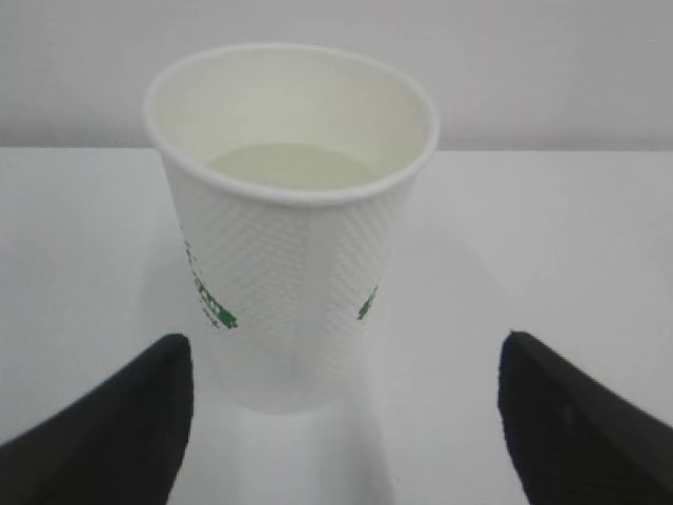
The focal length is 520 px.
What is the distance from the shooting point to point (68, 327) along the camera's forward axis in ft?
0.698

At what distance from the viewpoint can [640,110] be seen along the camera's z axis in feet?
1.231

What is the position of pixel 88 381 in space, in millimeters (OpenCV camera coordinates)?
(-92, 55, 195)

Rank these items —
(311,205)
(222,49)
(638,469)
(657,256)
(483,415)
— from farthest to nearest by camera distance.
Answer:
(657,256), (483,415), (222,49), (311,205), (638,469)

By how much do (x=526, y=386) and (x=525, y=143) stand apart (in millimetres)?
312

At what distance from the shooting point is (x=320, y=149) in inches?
7.10

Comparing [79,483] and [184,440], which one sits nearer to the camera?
[79,483]

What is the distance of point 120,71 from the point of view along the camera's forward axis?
0.301 m

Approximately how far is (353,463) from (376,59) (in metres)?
0.231

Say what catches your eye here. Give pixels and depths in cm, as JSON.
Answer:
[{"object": "cup", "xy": [289, 263], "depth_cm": 12.1}]

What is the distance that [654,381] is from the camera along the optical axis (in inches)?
8.55

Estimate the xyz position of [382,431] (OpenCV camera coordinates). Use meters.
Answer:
(0.017, 0.071, 0.189)

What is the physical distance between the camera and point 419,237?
276mm

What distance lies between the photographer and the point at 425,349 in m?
0.219

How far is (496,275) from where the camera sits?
25.9 cm

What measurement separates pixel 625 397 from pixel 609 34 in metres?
0.232

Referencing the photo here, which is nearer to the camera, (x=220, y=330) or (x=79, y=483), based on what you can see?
(x=79, y=483)

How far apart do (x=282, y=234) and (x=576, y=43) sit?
0.297 m
